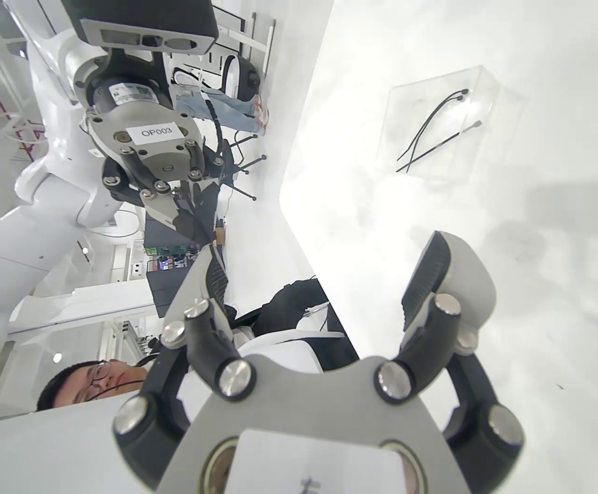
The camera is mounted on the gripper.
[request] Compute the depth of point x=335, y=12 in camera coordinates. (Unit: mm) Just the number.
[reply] 355
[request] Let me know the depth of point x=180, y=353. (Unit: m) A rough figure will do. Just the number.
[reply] 0.07
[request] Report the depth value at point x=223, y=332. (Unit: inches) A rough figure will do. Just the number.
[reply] 3
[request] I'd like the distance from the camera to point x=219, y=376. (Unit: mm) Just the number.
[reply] 61
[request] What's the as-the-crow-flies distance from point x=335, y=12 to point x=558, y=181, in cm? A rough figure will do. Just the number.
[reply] 42
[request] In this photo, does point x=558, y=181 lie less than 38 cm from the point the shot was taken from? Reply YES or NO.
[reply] YES
